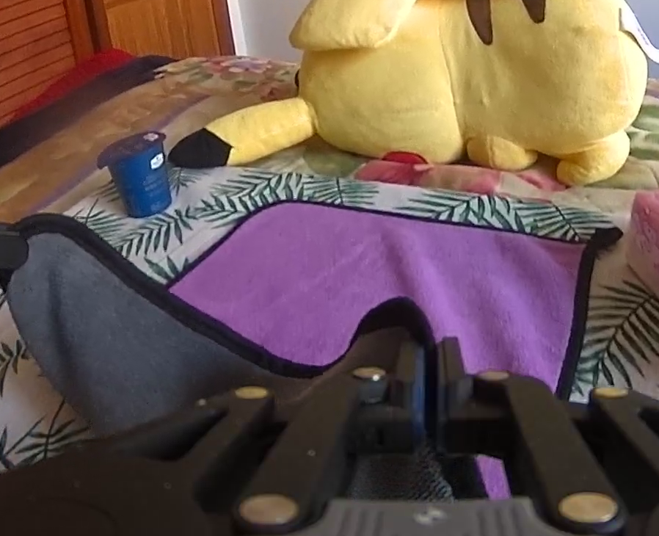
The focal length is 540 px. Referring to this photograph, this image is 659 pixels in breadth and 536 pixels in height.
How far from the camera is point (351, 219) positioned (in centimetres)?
43.0

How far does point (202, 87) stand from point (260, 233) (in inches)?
19.73

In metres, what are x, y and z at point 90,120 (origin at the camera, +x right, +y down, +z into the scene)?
(-0.367, -0.209, 0.741)

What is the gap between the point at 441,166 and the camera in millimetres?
533

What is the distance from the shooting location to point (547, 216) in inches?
15.58

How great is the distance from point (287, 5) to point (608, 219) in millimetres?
1628

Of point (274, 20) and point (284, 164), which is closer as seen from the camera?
point (284, 164)

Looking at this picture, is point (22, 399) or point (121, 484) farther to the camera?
point (22, 399)

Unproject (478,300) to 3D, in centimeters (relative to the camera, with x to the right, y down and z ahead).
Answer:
(9.0, 2.0, 32.2)

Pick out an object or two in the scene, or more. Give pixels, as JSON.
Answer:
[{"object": "towel", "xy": [400, 285]}]

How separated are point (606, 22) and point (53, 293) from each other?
18.89 inches

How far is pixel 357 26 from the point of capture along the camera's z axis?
0.49m

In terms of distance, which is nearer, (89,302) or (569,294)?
(89,302)

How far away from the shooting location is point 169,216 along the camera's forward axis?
496 millimetres

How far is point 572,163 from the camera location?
19.09 inches

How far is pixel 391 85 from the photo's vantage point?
51.3 centimetres

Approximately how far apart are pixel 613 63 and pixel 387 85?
0.721ft

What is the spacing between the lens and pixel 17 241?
22.8 cm
